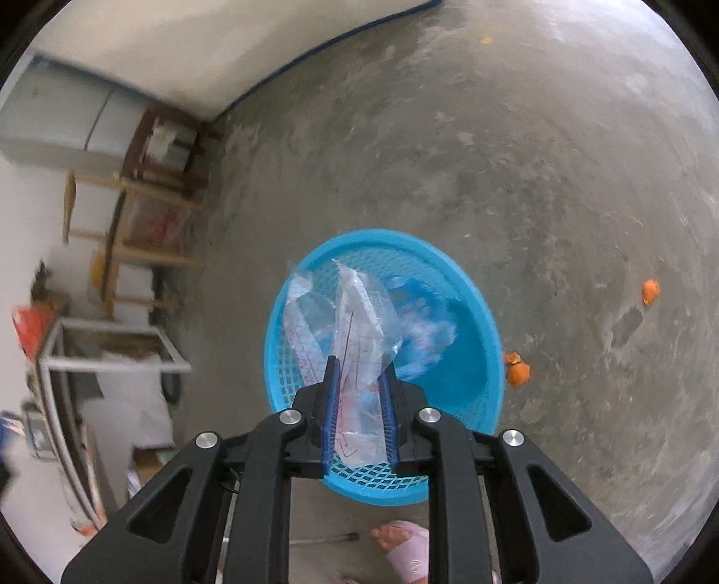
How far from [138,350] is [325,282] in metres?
1.654

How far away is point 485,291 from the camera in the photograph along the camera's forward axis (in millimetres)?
351

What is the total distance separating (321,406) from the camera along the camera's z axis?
86 millimetres

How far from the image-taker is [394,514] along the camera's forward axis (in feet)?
1.284

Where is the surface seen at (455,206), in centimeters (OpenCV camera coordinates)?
(15.2, -13.9, 38.7)

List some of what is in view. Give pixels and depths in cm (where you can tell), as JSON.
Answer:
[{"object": "concrete floor", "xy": [494, 157], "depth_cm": 34.8}, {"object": "clear wrappers", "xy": [423, 333]}, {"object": "blue mesh basket", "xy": [472, 315]}, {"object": "crumpled clear plastic bag", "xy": [360, 324]}]

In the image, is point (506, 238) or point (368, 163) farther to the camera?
point (368, 163)

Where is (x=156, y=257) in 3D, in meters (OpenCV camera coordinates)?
(-0.711, -0.143, 0.791)

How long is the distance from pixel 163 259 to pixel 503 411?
107.0cm

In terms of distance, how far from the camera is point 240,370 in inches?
28.98

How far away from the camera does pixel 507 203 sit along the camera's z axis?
0.336 metres

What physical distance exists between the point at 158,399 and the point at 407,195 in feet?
5.441

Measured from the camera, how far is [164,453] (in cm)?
111.2

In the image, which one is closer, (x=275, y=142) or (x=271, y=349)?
(x=271, y=349)

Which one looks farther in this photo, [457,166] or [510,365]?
[457,166]

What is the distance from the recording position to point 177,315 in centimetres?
116.0

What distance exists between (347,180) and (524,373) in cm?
47.5

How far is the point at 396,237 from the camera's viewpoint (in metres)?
0.190
